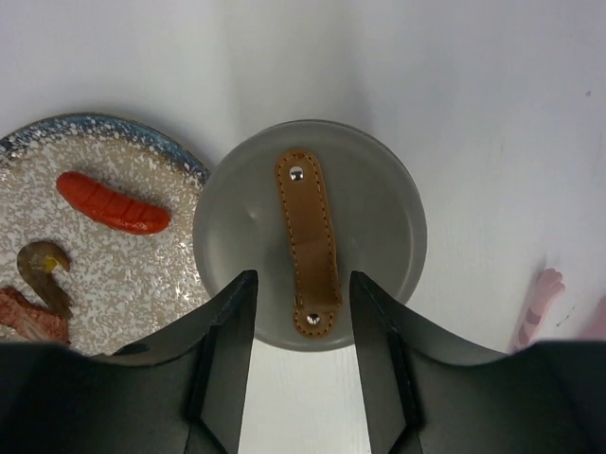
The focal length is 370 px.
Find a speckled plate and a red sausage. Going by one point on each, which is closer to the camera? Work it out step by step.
Speckled plate: at (131, 284), depth ≈ 33.5 cm
Red sausage: at (123, 213), depth ≈ 29.6 cm
Depths: 29.6 < 33.5
Closer: red sausage
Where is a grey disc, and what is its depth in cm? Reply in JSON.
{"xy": [380, 226], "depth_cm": 16.1}
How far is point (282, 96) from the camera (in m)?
0.30
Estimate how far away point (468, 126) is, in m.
0.30
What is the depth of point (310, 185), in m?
0.15
